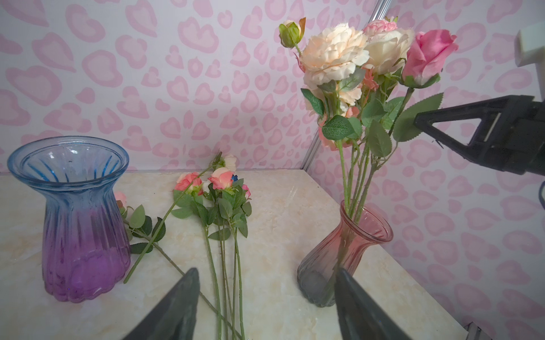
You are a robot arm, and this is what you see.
Going by the hand-eye camera, the hand must shift toward the pink bloom located at (434, 45) up.
The gripper's remaining advance to be level with the long stem located at (159, 228) is 251mm.
Relative to the gripper, the pink bloom located at (434, 45) is on the right.
The side of the gripper that the long stem located at (159, 228) is on is the left.
